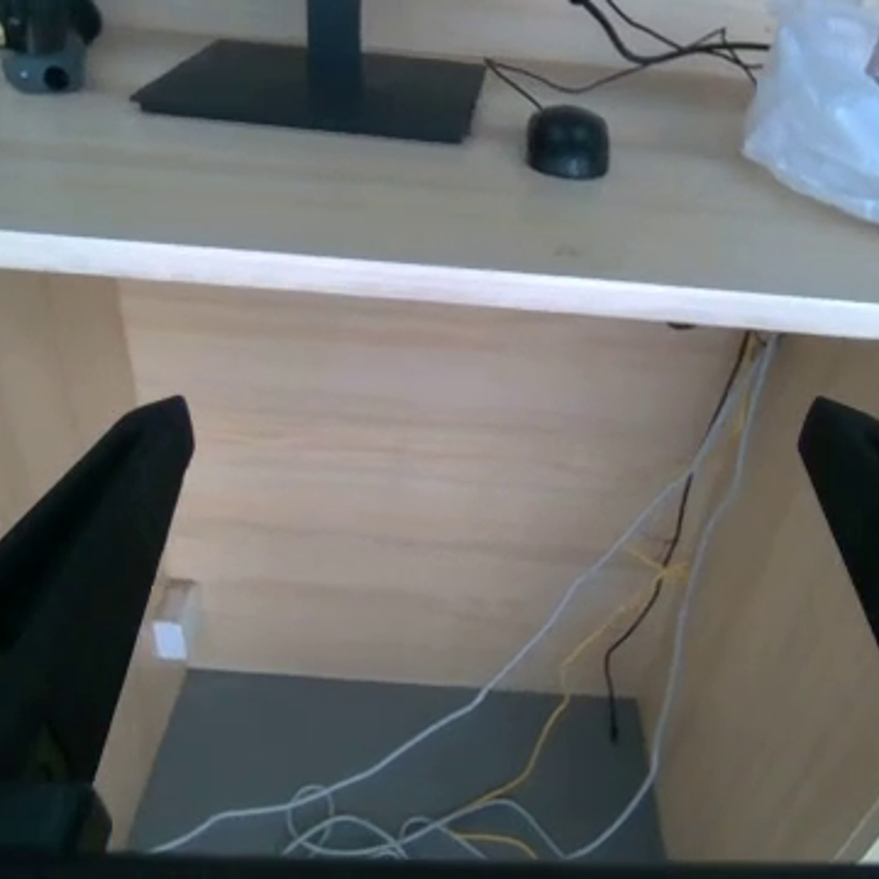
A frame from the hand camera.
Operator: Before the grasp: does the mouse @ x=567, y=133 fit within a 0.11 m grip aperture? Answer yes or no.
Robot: Yes.
